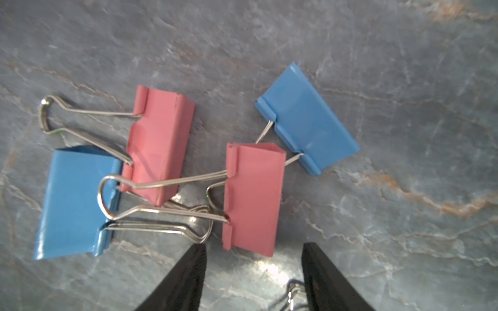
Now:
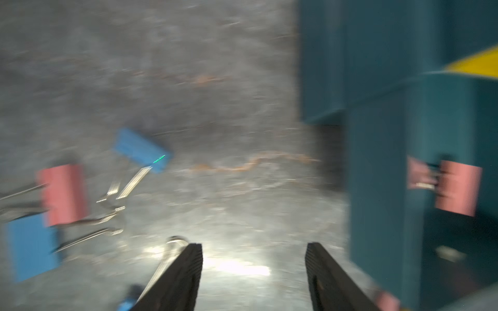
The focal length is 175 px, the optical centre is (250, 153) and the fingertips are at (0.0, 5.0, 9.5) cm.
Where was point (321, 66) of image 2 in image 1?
out of view
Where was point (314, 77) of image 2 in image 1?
out of view
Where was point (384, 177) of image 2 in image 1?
out of view
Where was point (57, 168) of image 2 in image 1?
[160, 94]
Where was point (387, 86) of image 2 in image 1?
out of view
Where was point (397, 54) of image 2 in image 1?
out of view
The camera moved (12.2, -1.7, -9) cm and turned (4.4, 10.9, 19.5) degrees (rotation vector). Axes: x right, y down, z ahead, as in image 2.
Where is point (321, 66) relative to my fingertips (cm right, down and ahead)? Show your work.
Same point in image 1: out of view, so can't triangulate
Depth ~ 19.5 cm
Right of the camera ~ 7.9 cm
Down from the camera ~ -9.1 cm
Offset = (right, down, depth) - fingertips = (7.9, -9.1, 19.5) - (0.0, 5.0, 9.5) = (7.9, -14.1, 10.0) cm
Between the fingers? no
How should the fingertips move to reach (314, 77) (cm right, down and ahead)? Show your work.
Same point in image 1: out of view, so can't triangulate
Depth ~ 20.9 cm
Right of the camera ~ 7.7 cm
Down from the camera ~ -8.5 cm
Offset = (right, down, depth) - fingertips = (7.7, -8.5, 20.9) - (0.0, 5.0, 9.5) = (7.7, -13.5, 11.4) cm
Between the fingers? no
